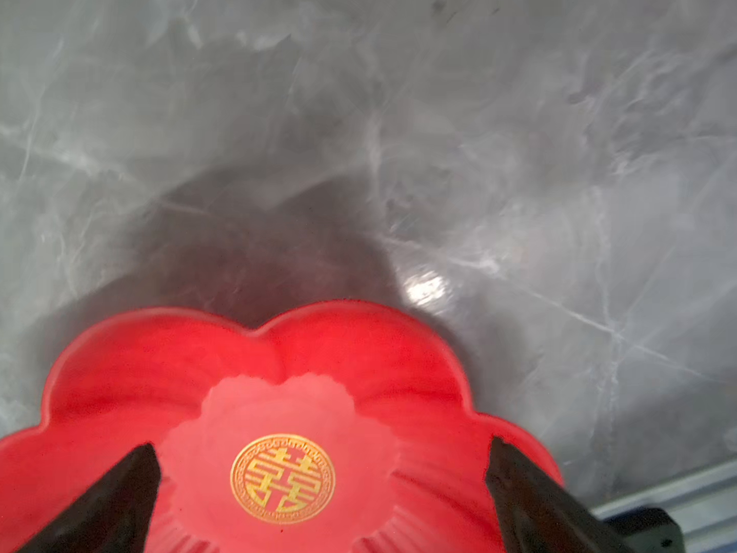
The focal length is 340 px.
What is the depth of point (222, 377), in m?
0.18
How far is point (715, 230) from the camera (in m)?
0.16
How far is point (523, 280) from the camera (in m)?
0.17
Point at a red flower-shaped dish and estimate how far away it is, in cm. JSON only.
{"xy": [314, 427], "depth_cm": 18.5}
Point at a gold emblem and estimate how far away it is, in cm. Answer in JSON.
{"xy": [283, 477], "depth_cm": 19.4}
